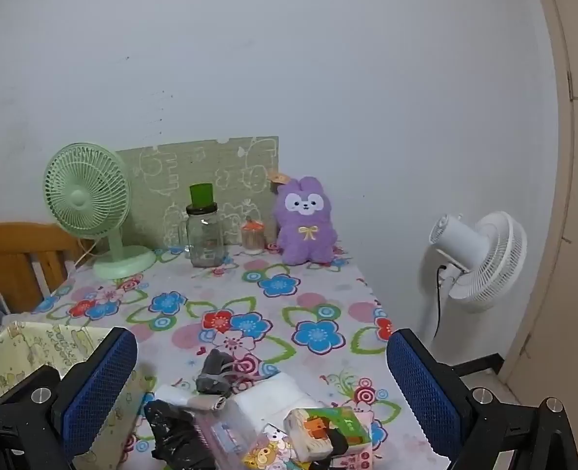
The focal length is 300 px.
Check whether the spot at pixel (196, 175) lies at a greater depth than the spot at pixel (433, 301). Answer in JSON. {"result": false}
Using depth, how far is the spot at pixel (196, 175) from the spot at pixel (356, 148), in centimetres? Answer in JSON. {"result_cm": 42.1}
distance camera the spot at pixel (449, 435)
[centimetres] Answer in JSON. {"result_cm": 6.1}
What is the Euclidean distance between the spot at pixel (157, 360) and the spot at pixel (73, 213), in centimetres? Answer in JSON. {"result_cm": 36.8}
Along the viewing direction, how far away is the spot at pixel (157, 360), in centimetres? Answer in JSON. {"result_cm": 37.4}
